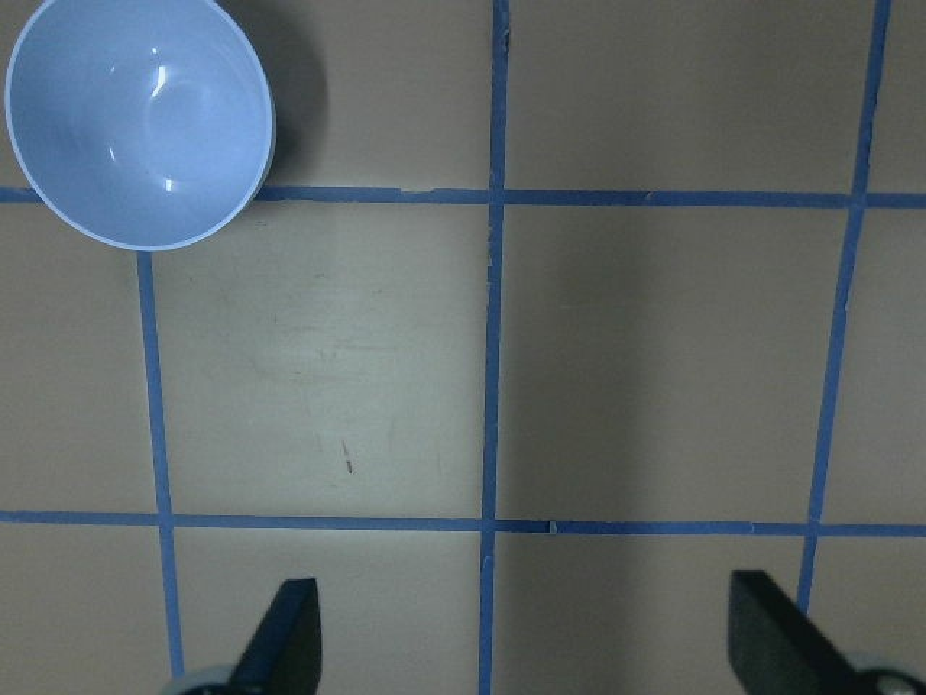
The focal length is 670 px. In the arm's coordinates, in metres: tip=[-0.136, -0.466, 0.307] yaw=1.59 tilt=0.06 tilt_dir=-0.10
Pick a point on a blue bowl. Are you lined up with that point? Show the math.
Blue bowl: pixel (141, 123)
Going straight down, the gripper lands at: (490, 357)
Error right in the picture ≈ -0.220 m
Error up in the picture ≈ 0.157 m
Picture right, in the arm's axes = (cos(yaw), sin(yaw)) = (cos(1.59), sin(1.59)) = (-0.019, 1.000)
Picture up, in the arm's axes = (-sin(yaw), cos(yaw)) = (-1.000, -0.019)
Move = error right × picture right + error up × picture up = -0.220 × (-0.019, 1.000) + 0.157 × (-1.000, -0.019) = (-0.153, -0.223) m
Target = tip + move = (-0.136, -0.466) + (-0.153, -0.223) = (-0.289, -0.689) m
Distance to move = √((-0.153)² + (-0.223)²) = 0.270 m
Lined up (within 0.02 m)? 0.270 ≥ 0.02, so no
